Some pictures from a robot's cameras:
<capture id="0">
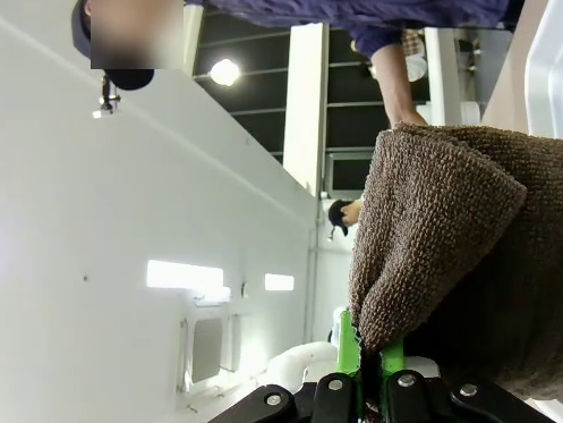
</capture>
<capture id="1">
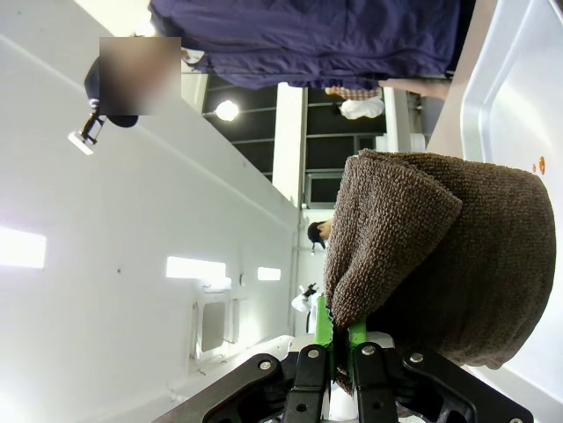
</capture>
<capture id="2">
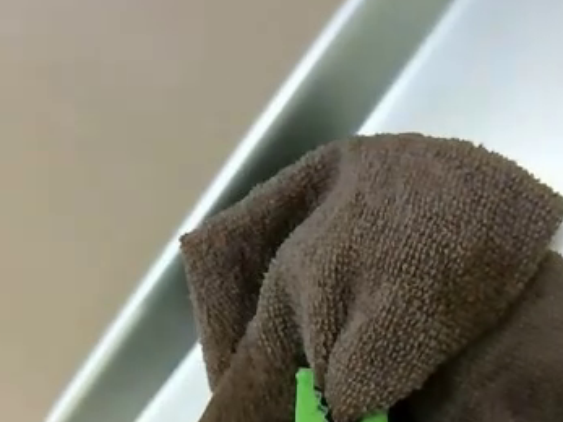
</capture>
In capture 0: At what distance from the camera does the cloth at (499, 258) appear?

0.11 m from the camera.

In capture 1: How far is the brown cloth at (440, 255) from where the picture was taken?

Around 0.11 m.

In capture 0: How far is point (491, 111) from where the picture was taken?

That's 0.69 m.

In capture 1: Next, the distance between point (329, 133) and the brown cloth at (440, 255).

Estimated: 6.19 m.

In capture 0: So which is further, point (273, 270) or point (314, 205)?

Point (314, 205) is further.

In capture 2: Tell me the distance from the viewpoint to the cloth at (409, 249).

Its depth is about 0.12 m.

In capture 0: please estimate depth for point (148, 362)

Around 2.46 m.

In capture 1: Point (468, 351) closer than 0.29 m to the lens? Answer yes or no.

Yes.

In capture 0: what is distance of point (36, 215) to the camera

The camera is 1.74 m from point (36, 215).

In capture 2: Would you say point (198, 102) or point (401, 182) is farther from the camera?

That would be point (198, 102).

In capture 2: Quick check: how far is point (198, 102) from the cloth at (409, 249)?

approx 0.12 m

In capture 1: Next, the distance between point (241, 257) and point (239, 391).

I get 3.67 m.

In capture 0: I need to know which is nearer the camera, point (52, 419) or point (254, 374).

That's point (52, 419).

